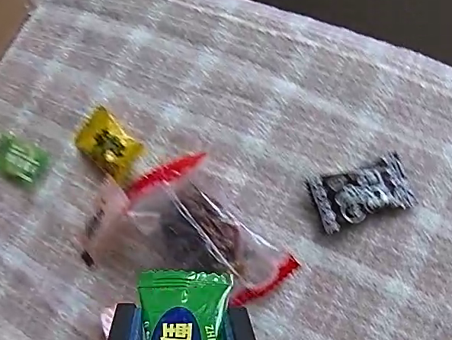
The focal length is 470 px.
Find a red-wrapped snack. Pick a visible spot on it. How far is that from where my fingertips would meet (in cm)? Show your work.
Where the fingertips would meet: pixel (178, 331), depth ~ 12.9 cm
Red-wrapped snack: pixel (170, 216), depth ~ 21.8 cm
Ahead = object depth - fingertip depth = 21.8 - 12.9 = 8.9 cm
Right of the fingertips ~ -0.3 cm
Down from the fingertips ~ -3.0 cm
Total distance = sqrt(ahead**2 + right**2 + down**2) = sqrt(8.9**2 + (-0.3)**2 + (-3.0)**2) = 9.4 cm
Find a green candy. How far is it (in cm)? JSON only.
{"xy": [182, 306], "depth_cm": 11.6}
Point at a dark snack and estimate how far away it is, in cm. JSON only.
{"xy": [344, 199], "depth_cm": 21.4}
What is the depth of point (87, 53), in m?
0.292
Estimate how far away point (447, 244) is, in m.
0.202
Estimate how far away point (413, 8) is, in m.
0.650
